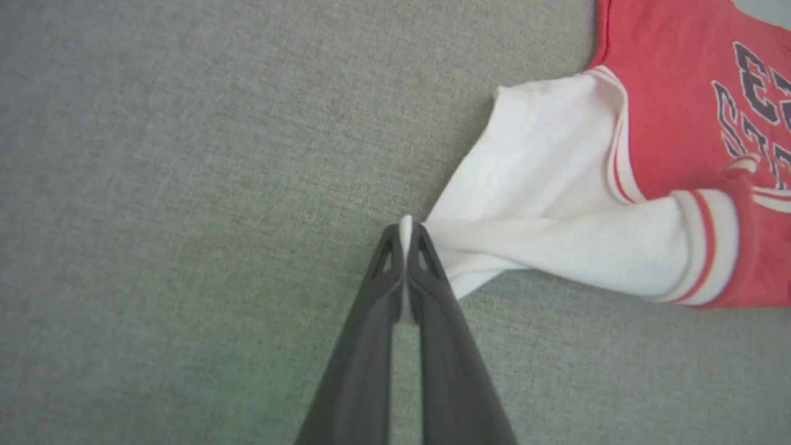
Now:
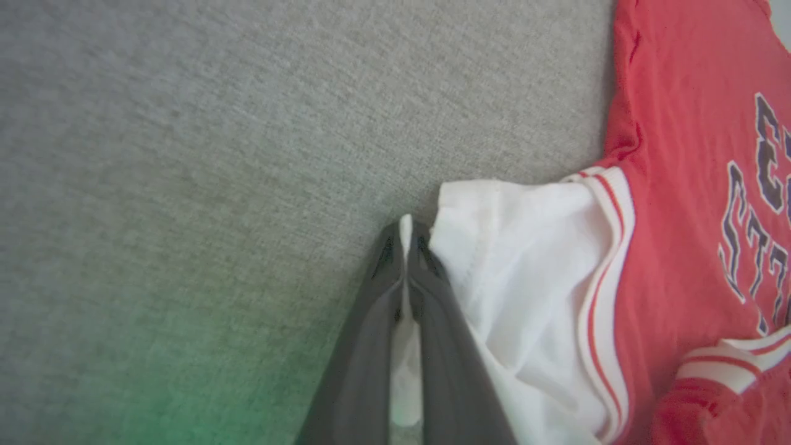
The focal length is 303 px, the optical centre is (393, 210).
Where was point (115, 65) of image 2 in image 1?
[253, 226]
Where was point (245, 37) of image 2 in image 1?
[330, 190]
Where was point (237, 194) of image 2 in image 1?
[339, 299]
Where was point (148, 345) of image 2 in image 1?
[291, 417]
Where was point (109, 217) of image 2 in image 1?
[260, 328]
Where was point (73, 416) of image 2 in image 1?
out of view
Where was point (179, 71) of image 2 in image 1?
[293, 222]
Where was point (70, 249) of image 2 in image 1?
[237, 355]
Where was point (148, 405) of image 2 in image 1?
out of view
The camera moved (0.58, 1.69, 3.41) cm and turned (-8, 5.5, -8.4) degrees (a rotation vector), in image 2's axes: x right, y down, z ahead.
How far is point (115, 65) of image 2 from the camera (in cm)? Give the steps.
Match in image 1: (253, 226)
Lens distortion: too large to triangulate
Depth by eye ≈ 6.8 cm
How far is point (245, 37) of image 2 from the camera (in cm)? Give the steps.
Match in image 1: (330, 190)
Lens distortion: small
With the camera's turn undone = (330, 190) rotated by (8, -5.5, 8.4) degrees = (304, 134)
Shift in y = 134 − 37 = 97 px
Pixels from centre = 134 − 210 = -76 px
Depth = (focal length × move down − pixels from centre × move ahead) / shift = (303 × 1.69 − (-76) × 3.41) / 97 = (512.07 − (-259.16)) / 97 = 771.23 / 97 = 8.0 cm
